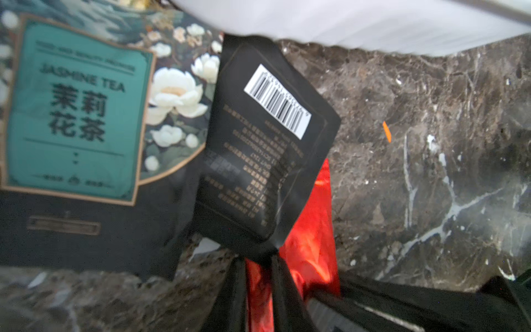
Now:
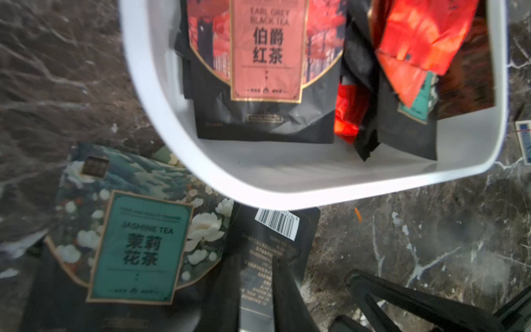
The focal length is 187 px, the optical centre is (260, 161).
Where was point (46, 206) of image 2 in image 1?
out of view
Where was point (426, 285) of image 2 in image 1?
[462, 227]
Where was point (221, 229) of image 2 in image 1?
[203, 101]
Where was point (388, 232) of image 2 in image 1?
[422, 159]
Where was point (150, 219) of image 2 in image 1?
[83, 62]
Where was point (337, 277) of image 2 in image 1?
[360, 207]
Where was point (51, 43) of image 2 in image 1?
out of view
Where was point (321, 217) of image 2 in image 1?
[341, 128]
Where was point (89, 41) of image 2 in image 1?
out of view
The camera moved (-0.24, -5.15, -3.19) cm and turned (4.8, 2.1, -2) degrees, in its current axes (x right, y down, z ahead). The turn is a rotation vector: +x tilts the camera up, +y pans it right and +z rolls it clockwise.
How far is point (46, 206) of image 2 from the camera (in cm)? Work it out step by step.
Same point in image 1: out of view, so can't triangulate
Estimated depth ≈ 8.7 cm
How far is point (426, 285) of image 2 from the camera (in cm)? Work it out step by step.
Same point in image 1: (462, 227)
Lens distortion: small, but non-square pixels can throw off triangulation
Estimated depth ≈ 21.6 cm
